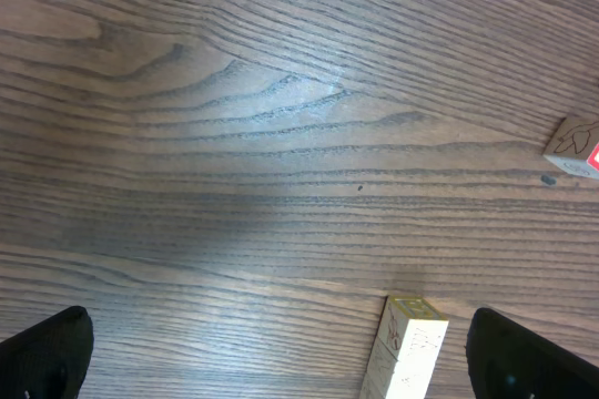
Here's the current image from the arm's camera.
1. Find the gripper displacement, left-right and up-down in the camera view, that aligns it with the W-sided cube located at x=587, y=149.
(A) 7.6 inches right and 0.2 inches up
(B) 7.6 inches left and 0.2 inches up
(A) 7.6 inches right and 0.2 inches up
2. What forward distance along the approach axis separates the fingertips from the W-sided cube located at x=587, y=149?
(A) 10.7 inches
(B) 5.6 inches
(B) 5.6 inches
